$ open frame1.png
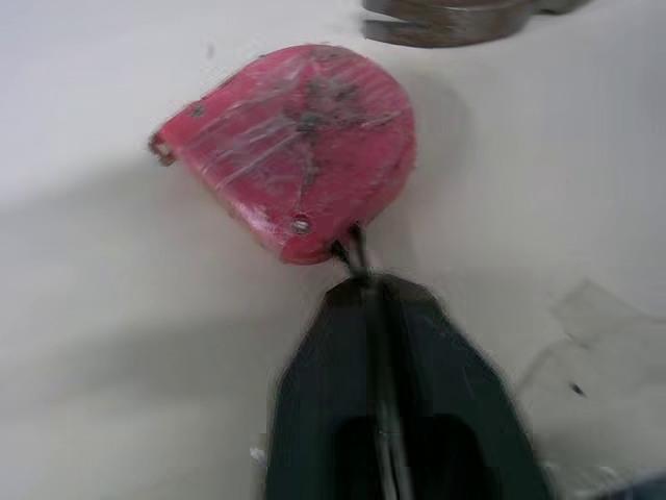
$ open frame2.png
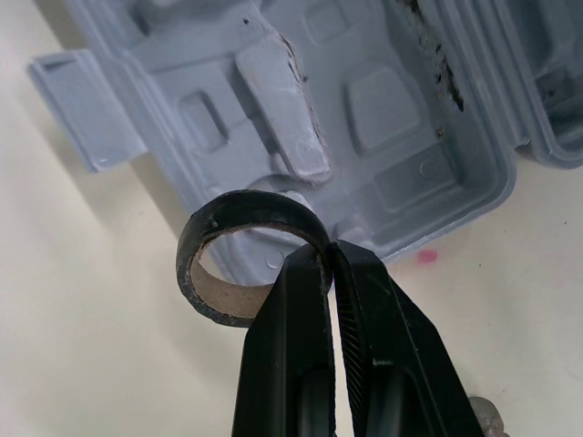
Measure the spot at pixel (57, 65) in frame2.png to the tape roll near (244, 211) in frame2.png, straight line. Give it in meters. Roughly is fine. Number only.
0.09

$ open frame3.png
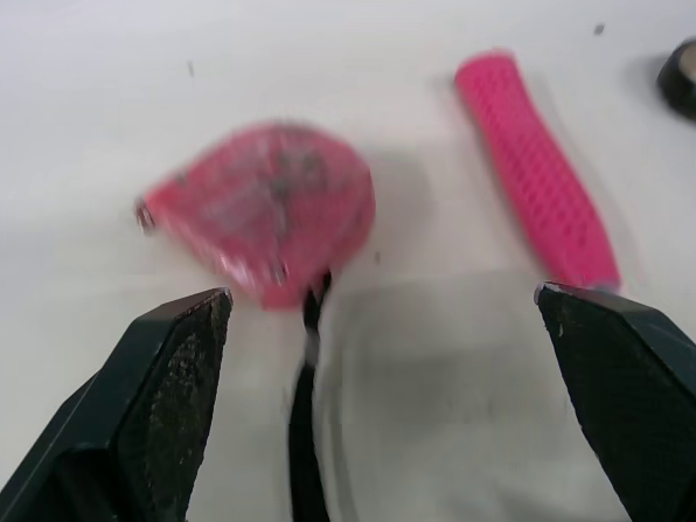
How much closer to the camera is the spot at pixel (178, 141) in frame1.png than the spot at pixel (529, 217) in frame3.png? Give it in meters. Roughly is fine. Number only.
0.04

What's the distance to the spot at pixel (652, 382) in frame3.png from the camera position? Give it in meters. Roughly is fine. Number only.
0.07

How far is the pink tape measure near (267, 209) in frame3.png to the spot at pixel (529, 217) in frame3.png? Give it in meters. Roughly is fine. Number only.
0.08

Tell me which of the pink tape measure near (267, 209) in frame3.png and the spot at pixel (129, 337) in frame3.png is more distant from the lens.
pink tape measure near (267, 209) in frame3.png

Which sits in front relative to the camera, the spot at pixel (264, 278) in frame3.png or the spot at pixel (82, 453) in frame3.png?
spot at pixel (82, 453) in frame3.png

